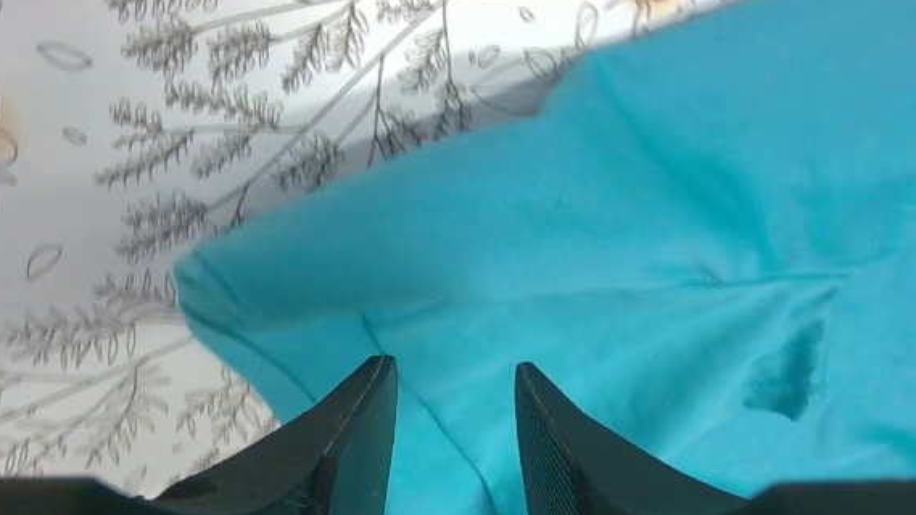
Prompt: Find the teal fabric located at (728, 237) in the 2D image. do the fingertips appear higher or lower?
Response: lower

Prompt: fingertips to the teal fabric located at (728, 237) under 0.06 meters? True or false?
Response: false

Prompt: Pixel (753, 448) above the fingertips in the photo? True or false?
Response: false

